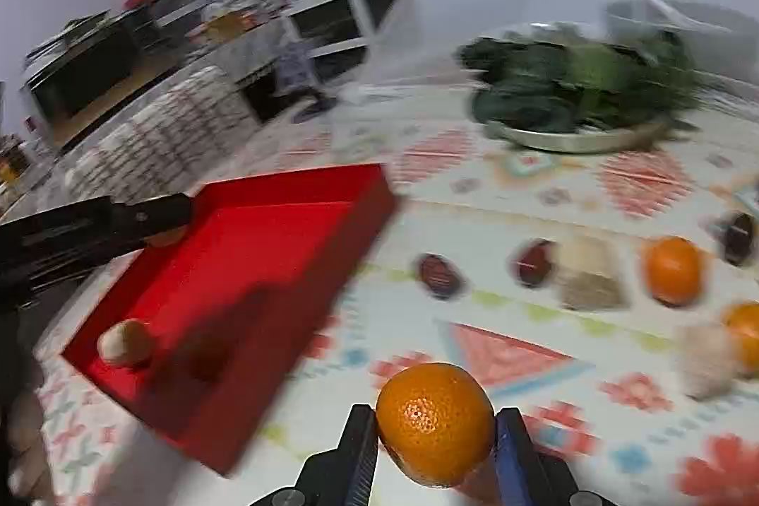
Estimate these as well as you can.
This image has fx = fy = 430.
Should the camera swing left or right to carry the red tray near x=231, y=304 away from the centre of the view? right
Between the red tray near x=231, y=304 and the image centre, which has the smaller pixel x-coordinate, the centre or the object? the object
